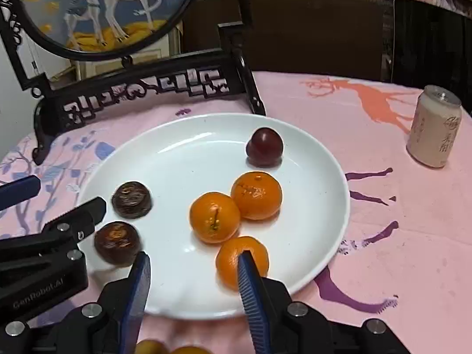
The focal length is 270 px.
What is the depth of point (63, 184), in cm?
34.3
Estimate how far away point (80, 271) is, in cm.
11.1
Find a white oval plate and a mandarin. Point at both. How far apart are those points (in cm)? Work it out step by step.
White oval plate: pixel (188, 158), depth: about 32.2 cm
Mandarin: pixel (257, 194), depth: about 21.9 cm
Gap across the image: about 7.2 cm
Depth gap = 32.2 - 21.9 = 10.3 cm
Total distance = sqrt(gap across the image^2 + depth gap^2) = sqrt(7.2^2 + 10.3^2) = 12.6 cm
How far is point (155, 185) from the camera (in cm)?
29.9
